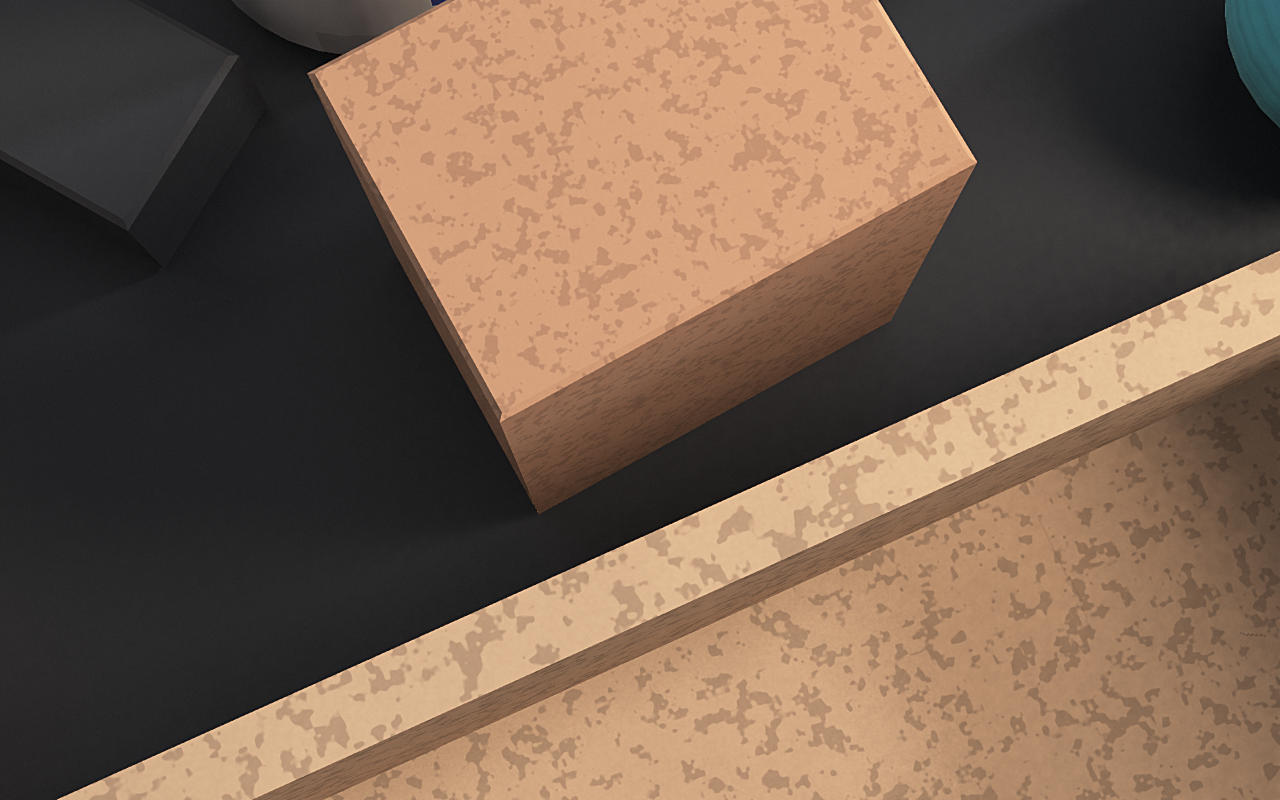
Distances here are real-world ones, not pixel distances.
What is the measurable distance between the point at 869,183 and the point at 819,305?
41 millimetres

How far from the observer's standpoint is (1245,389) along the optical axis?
334mm

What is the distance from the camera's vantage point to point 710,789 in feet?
1.06

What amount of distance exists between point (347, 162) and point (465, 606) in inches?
3.14

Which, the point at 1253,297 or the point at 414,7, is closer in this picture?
the point at 1253,297

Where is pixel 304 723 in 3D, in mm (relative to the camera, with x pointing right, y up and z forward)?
(-43, -41, 253)

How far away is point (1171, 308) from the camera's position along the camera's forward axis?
0.26 metres

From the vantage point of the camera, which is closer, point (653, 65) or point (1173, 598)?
point (653, 65)

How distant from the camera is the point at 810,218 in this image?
0.814ft

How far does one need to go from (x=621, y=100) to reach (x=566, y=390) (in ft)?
0.12

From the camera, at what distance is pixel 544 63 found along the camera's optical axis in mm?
252

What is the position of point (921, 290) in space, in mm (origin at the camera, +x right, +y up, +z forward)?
(48, 19, 341)

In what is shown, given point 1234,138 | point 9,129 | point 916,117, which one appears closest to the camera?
point 916,117

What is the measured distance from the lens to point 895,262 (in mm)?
287

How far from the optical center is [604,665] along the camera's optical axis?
0.31m

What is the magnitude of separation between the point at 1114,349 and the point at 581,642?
8.0 cm

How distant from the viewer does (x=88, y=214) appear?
0.33m

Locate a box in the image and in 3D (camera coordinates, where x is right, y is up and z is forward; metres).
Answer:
(644, 203), at (0.001, 0.025, 0.249)
